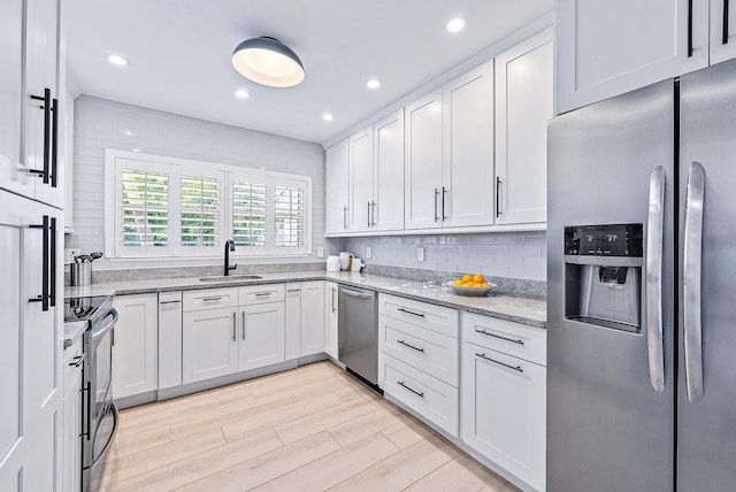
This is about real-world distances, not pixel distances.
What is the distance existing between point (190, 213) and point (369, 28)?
8.07 ft

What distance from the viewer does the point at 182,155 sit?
3.25 m

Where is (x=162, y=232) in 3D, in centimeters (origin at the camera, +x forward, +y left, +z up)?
(312, 200, 13)

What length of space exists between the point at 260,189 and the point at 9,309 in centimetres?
312

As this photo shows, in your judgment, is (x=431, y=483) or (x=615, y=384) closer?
(x=615, y=384)

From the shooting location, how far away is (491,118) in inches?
84.6

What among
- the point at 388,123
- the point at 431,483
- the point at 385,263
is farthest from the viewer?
the point at 385,263

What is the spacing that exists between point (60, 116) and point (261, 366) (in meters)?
2.60

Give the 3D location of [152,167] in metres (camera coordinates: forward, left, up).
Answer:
(3.07, 2.08, 0.76)

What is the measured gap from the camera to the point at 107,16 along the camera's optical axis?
1847mm

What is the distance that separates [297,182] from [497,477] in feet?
11.2

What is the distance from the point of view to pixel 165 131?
3.17 m

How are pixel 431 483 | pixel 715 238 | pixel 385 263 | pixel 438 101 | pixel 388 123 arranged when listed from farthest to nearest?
pixel 385 263
pixel 388 123
pixel 438 101
pixel 431 483
pixel 715 238

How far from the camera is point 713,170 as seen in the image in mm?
981

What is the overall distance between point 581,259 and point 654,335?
1.12 ft

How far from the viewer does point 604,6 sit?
1257mm

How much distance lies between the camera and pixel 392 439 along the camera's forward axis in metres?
2.12

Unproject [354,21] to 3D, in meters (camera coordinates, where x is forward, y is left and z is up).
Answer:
(1.88, 0.08, 1.33)

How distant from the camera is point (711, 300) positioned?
0.98m

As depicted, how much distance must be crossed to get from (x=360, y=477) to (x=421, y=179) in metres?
2.14

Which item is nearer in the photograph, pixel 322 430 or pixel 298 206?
pixel 322 430

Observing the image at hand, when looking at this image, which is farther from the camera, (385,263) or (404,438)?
(385,263)

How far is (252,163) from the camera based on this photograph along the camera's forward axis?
12.0ft
